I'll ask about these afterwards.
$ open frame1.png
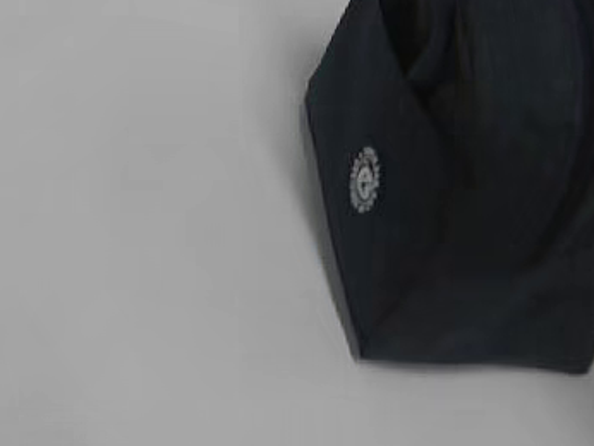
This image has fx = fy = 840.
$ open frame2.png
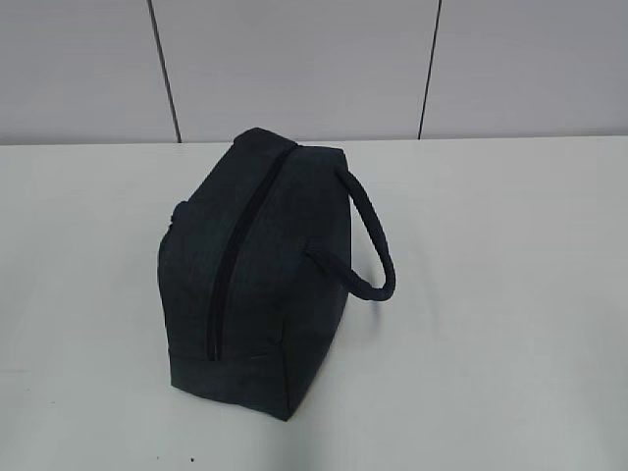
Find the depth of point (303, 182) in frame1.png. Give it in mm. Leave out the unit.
429

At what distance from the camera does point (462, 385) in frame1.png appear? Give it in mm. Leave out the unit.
376

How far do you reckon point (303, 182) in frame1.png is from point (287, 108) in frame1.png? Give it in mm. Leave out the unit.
52

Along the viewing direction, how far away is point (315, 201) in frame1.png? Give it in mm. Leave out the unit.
424

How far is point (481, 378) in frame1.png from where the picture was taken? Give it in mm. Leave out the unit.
379

